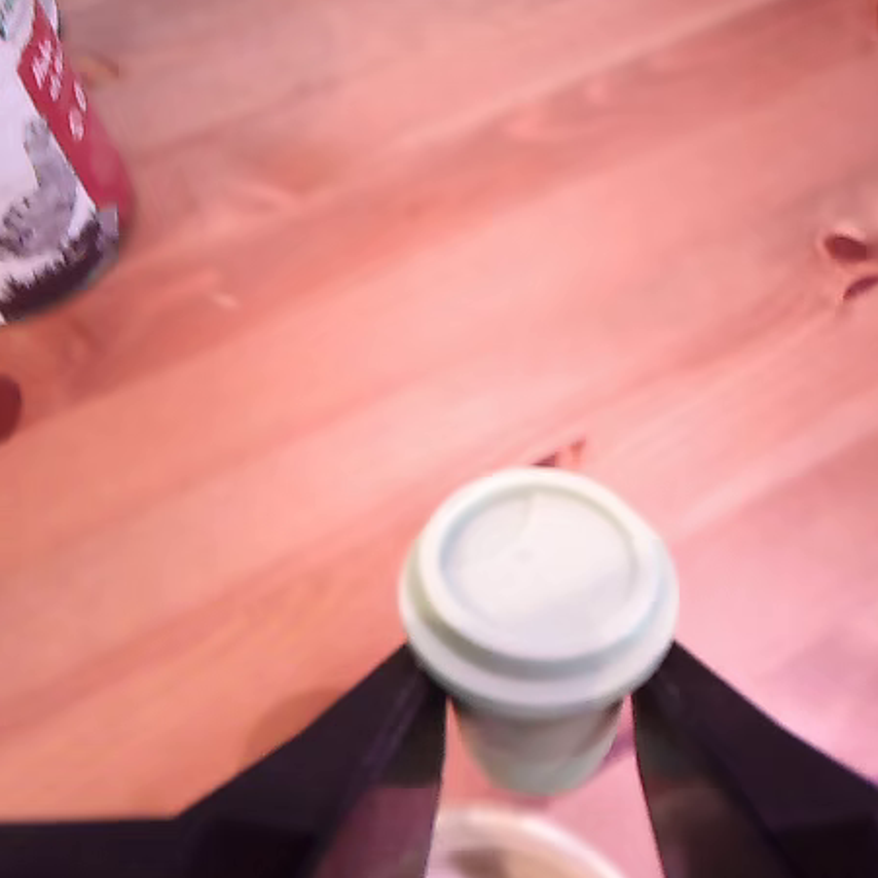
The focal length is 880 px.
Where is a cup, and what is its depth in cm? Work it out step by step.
Pixel: (538, 592)
Opposite edges: (411, 553), (637, 686)
Size in the image = sqrt((637 - 411)^2 + (686 - 553)^2) = 262 px
Physical size: about 3.0 cm
Distance from the camera = focal length * physical size / size in the image = 880 * 3.0 / 262 = 10.1 cm
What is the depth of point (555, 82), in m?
0.37
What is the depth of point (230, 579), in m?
0.27
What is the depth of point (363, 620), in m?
0.27
